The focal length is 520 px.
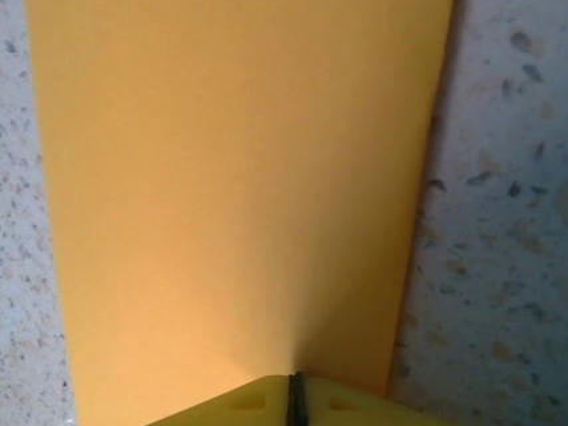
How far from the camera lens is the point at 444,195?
0.070 metres

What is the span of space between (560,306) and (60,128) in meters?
0.108

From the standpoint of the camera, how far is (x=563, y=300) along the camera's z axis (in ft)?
0.212

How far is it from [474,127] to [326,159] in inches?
0.86

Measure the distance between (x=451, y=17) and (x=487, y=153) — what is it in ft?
0.057

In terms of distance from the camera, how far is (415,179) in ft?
0.234

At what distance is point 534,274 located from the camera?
2.59 inches

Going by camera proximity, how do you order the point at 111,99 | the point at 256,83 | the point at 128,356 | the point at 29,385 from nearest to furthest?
the point at 256,83 < the point at 111,99 < the point at 128,356 < the point at 29,385

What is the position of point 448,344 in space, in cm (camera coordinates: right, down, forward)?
(2.4, 1.9, 7.6)

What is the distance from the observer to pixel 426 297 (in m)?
0.076

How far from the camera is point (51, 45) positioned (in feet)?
0.374

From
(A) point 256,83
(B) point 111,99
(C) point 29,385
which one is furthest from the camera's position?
(C) point 29,385

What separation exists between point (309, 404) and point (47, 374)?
0.413 ft

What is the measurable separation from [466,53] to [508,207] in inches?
0.78

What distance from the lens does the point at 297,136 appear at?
80mm

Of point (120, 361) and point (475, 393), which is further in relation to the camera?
point (120, 361)

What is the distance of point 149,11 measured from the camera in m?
0.092

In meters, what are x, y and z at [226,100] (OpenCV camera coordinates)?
(-0.009, -0.019, 0.086)

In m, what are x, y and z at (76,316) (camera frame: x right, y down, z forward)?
(-0.057, 0.028, 0.143)

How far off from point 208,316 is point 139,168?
0.033 metres

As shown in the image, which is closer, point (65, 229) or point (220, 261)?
point (220, 261)

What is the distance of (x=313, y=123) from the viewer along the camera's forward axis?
0.077 m
